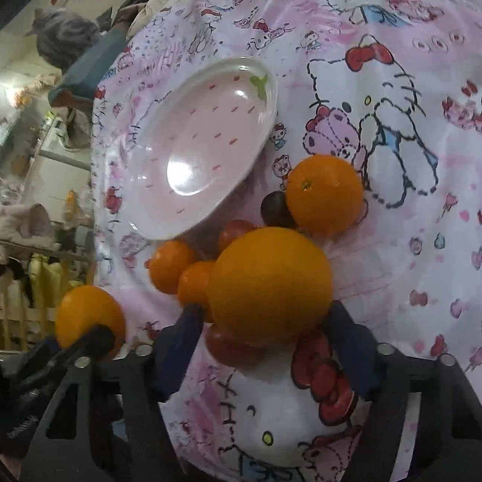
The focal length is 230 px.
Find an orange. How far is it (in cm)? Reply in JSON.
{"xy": [324, 191], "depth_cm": 10.3}
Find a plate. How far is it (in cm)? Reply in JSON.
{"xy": [204, 138], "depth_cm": 20.6}
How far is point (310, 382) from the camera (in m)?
0.100
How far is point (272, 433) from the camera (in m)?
0.096
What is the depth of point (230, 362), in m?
0.128
